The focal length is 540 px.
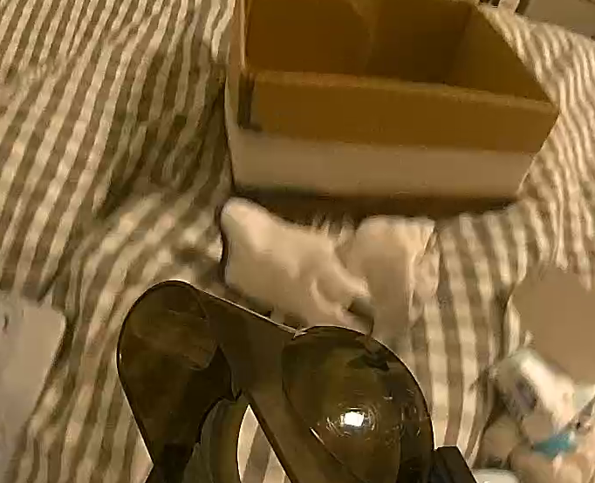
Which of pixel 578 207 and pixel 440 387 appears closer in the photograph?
pixel 440 387

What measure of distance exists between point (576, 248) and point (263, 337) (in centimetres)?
30.4

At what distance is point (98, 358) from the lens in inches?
9.25

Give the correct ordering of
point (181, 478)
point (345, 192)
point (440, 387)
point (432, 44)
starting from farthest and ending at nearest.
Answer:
point (432, 44), point (345, 192), point (440, 387), point (181, 478)

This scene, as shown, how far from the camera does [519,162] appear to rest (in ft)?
1.06

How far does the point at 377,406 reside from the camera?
0.10 meters

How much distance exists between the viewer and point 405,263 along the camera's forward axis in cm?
27.0

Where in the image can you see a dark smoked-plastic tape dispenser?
(274, 451)

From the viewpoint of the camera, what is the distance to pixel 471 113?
11.49 inches

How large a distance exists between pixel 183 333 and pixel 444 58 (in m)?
0.40

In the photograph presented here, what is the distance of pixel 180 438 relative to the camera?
10.6 centimetres

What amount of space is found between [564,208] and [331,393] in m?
0.32

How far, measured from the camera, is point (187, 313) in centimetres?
11.5

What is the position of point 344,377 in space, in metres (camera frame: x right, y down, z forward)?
(0.010, 0.028, 0.107)

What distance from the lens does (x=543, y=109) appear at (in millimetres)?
296

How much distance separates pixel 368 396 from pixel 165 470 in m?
0.04

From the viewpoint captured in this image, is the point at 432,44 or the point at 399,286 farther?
the point at 432,44

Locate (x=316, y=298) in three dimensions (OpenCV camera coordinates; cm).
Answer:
(0.9, 2.8, 26.6)
